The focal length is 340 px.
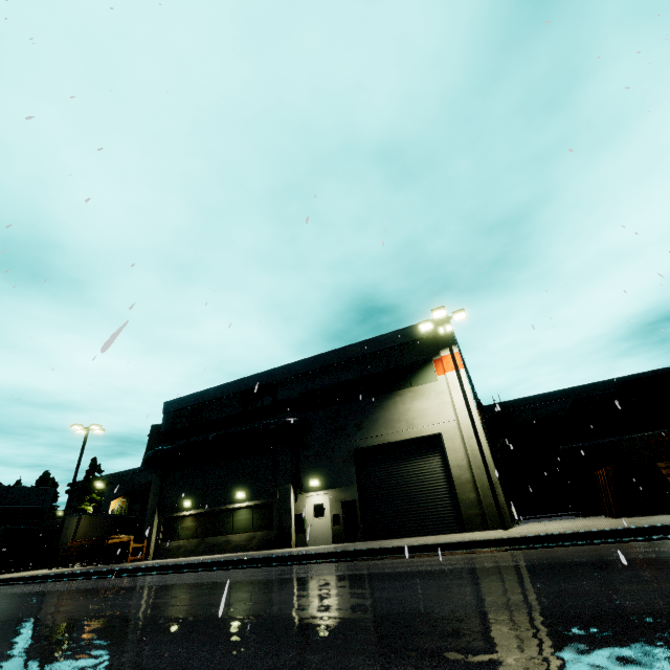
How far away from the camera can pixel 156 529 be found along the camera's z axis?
22812mm

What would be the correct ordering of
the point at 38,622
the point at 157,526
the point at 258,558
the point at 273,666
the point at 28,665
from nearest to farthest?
the point at 273,666
the point at 28,665
the point at 38,622
the point at 258,558
the point at 157,526

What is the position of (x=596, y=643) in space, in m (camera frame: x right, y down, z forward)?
(2.00, 2.37, 2.57)

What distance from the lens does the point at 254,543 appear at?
19281 millimetres

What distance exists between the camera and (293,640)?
11.2 ft

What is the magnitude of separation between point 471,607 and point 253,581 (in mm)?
6358

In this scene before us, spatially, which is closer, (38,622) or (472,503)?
(38,622)

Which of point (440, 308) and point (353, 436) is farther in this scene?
point (353, 436)

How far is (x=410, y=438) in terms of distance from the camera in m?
17.9

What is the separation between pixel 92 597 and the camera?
28.1 ft

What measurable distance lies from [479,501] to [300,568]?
9397 mm

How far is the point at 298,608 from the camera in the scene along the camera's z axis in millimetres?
4801

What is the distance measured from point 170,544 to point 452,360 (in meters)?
21.3

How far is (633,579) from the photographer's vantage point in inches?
174

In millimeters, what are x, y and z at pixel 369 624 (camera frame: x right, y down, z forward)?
(374, 3183, 3684)

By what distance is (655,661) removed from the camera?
220 centimetres

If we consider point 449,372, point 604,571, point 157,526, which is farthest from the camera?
point 157,526

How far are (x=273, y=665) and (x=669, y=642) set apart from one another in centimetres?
303

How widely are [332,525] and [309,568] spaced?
8.76 m

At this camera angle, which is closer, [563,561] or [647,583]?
[647,583]

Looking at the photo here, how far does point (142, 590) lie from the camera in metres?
8.76

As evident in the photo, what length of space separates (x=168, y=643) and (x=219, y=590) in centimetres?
418

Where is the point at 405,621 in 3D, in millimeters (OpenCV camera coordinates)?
(771, 3123, 3654)
